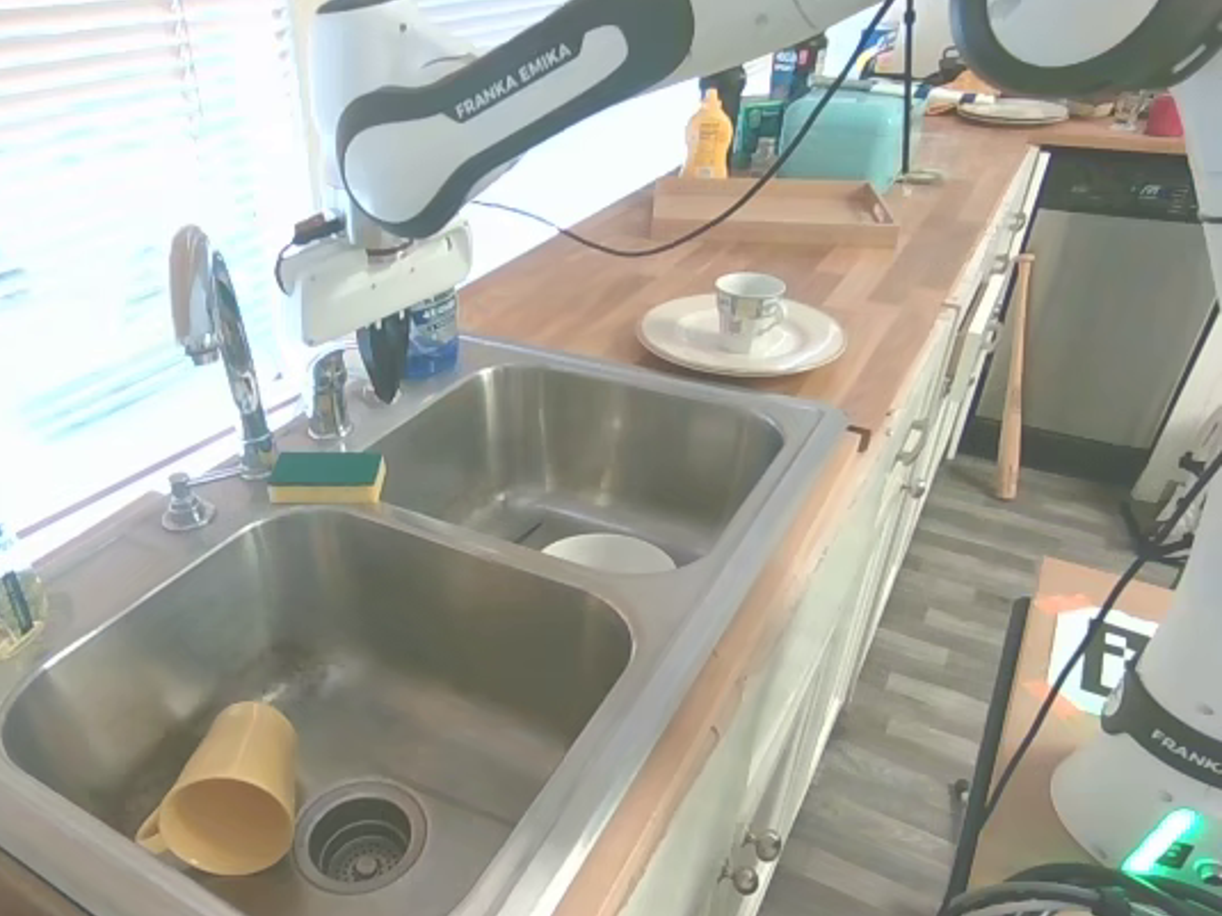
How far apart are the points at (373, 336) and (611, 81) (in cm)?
35.8
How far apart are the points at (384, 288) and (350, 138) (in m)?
0.206
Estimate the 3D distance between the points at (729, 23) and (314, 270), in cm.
36.5
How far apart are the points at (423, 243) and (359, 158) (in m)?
0.212
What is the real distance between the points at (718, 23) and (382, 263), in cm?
35.6
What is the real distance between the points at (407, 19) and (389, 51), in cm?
2.5
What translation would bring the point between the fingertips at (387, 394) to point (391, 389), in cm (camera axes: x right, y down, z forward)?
0.6, -0.2, -1.5
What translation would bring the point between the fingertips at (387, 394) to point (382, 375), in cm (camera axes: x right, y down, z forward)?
-0.1, -1.3, -3.3
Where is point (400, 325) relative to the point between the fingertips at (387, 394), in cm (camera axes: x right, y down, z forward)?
1.8, -5.8, -4.9
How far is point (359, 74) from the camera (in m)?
0.662
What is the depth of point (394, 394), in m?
0.886
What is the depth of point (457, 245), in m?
0.836
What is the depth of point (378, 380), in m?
0.871
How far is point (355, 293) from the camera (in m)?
0.778
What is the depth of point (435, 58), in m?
0.655
